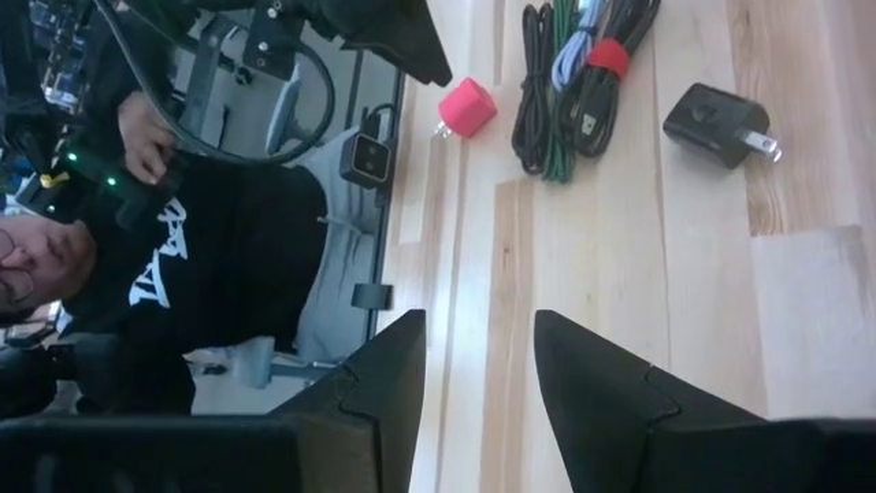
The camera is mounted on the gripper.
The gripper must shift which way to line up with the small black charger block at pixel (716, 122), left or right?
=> right
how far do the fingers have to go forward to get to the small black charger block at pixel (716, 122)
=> 15.3 cm
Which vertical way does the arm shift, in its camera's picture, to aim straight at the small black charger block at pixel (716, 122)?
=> up
